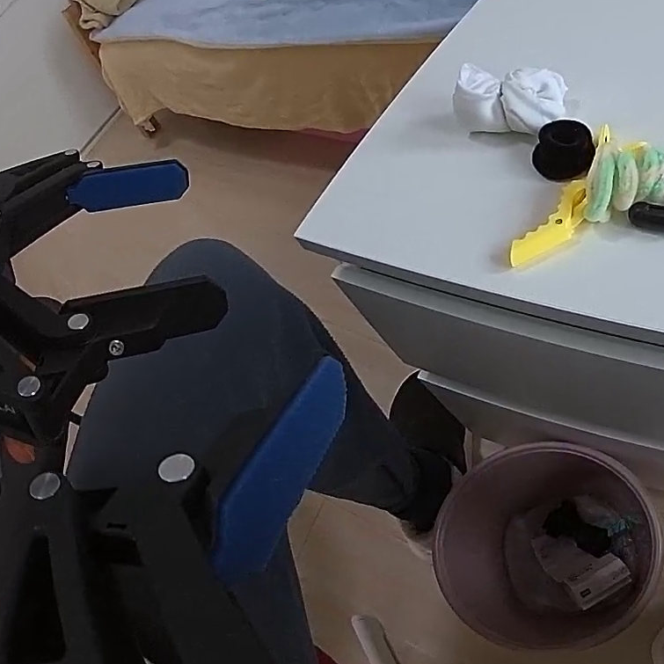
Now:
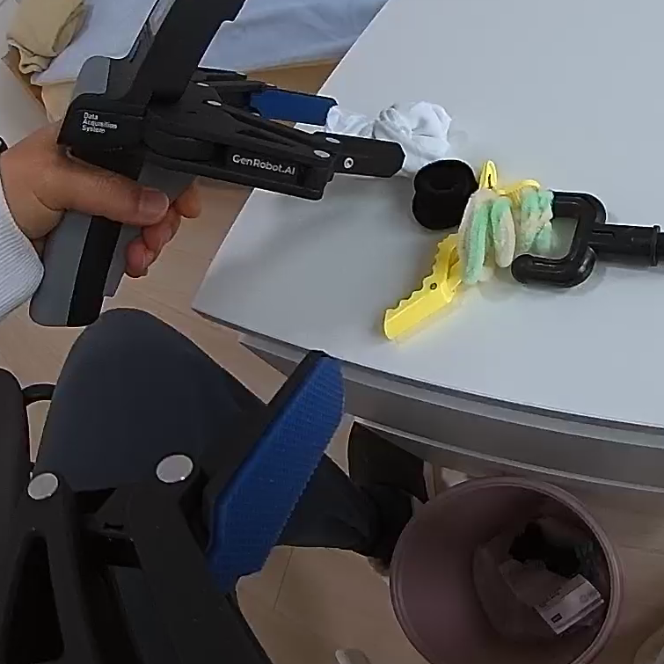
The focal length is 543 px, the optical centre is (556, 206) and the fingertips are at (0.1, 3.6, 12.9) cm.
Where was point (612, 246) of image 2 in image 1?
out of view
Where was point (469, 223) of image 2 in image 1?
[597, 169]
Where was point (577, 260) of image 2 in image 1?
out of view
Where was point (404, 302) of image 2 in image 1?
[530, 234]
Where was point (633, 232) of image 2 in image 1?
out of view
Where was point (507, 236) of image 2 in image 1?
[632, 181]
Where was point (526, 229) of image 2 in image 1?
[647, 178]
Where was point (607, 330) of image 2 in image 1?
out of view
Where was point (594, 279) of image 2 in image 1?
out of view
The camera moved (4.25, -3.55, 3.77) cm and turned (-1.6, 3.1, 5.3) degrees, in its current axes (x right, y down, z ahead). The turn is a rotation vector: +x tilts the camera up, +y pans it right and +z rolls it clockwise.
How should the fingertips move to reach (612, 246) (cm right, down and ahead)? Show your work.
Same point in image 1: out of view, so can't triangulate
Estimated depth ≈ 23.8 cm
Right of the camera = (x - centre x) · depth / focal length = (612 - 556) · 23.8 / 543 = 2.5 cm
Down from the camera = (y - centre y) · depth / focal length = (246 - 206) · 23.8 / 543 = 1.8 cm
From the fingertips = (right, down, depth) - fingertips = (2.5, 1.8, 23.8) - (0.1, 3.6, 12.9) = (2.4, -1.8, 10.9) cm
Between the fingers? no
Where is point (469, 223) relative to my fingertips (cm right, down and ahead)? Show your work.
Same point in image 1: (597, 169)
Lens distortion: small
Without the rotation = (597, 169) rotated by (1.6, -3.1, -5.3) degrees = (563, 152)
Disparity in x = 563 - 469 = 94 px
Pixels from centre = 563 - 556 = 7 px
Depth = (focal length · move right - pixels from centre · move ahead) / disparity = (543 · 4.25 - 7 · 3.77) / 94 = (2307.75 - 26.39) / 94 = 2281.36 / 94 = 24.3 cm
Right of the camera = (x - centre x) · depth / focal length = (469 - 556) · 24.3 / 543 = -3.9 cm
Down from the camera = (y - centre y) · depth / focal length = (223 - 206) · 24.3 / 543 = 0.8 cm
From the fingertips = (right, down, depth) - fingertips = (-3.9, 0.8, 24.3) - (0.1, 3.6, 12.9) = (-4.0, -2.8, 11.4) cm
Between the fingers? no
